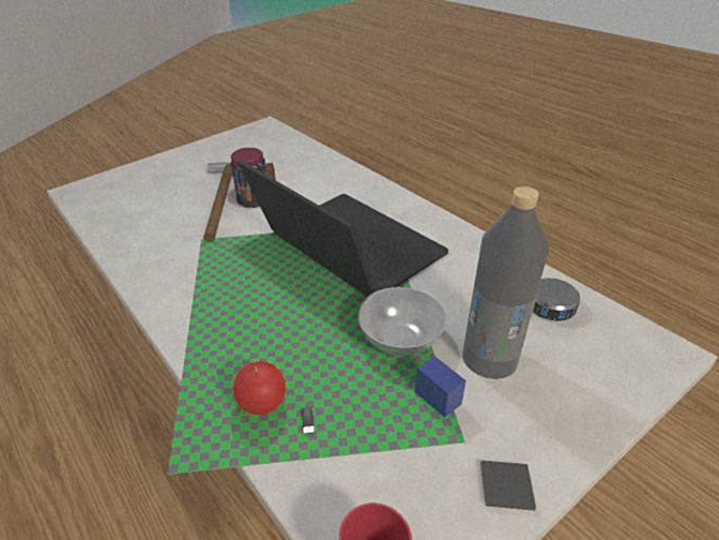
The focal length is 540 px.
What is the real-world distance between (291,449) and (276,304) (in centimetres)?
31.1

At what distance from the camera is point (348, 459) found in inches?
29.62

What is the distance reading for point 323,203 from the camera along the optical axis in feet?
4.13

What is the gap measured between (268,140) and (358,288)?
0.73 metres

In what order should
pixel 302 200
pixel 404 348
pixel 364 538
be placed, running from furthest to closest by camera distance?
pixel 302 200
pixel 404 348
pixel 364 538

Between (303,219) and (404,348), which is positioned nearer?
(404,348)

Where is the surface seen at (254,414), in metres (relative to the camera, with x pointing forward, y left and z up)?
(0.780, 0.155, -0.212)

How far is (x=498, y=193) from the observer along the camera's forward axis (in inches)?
108.81

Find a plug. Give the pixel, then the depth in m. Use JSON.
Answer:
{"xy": [307, 420], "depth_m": 0.791}

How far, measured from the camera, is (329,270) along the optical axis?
107.6 centimetres

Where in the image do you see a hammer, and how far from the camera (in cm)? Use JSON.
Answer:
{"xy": [218, 198], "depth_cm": 125.4}

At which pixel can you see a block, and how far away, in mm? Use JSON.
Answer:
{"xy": [440, 386], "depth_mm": 782}

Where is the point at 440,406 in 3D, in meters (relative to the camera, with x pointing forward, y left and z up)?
(0.803, -0.118, -0.201)

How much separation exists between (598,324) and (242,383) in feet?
2.02

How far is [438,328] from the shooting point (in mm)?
910

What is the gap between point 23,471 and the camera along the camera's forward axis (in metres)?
1.53

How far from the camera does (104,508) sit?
4.760 ft

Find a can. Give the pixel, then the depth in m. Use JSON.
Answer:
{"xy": [556, 300], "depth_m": 0.960}

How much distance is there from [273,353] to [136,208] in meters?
0.61

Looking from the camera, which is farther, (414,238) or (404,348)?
(414,238)

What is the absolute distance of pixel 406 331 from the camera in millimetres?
942
